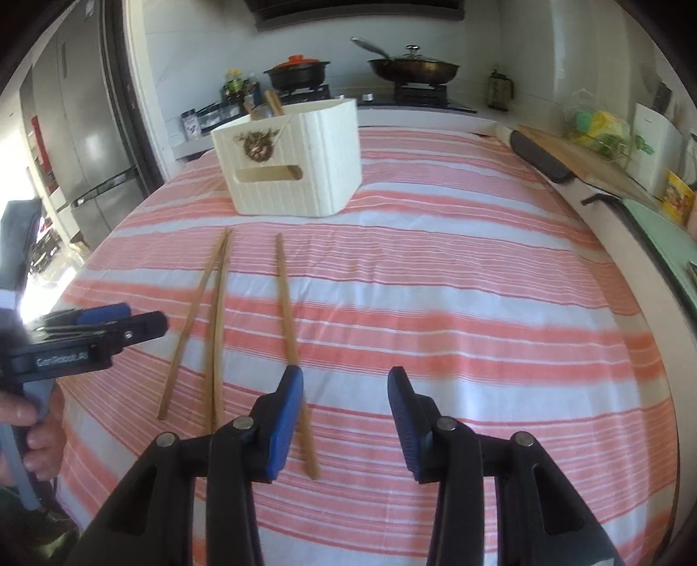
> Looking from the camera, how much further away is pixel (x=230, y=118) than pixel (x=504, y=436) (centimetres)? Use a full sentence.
The additional distance from the camera to pixel (x=230, y=118), beyond pixel (x=504, y=436), is 70.0 centimetres.
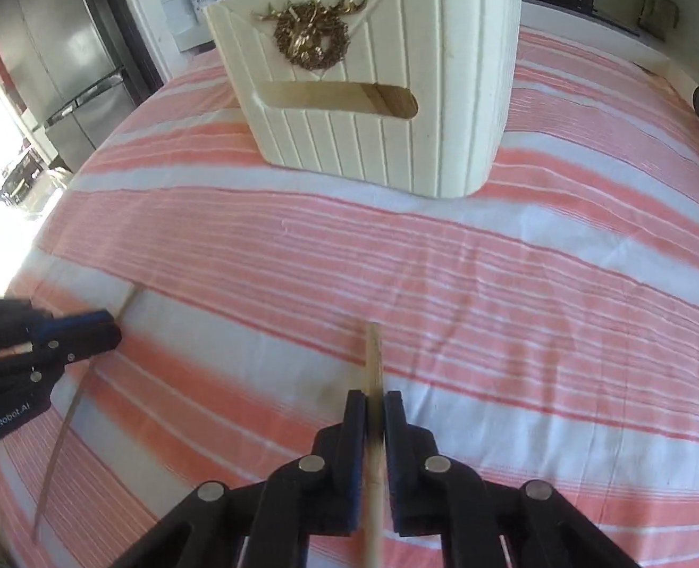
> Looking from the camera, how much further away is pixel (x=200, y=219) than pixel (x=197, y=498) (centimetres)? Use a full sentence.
The additional distance from the camera to pixel (x=200, y=219), beyond pixel (x=197, y=498), is 13.9 centimetres.
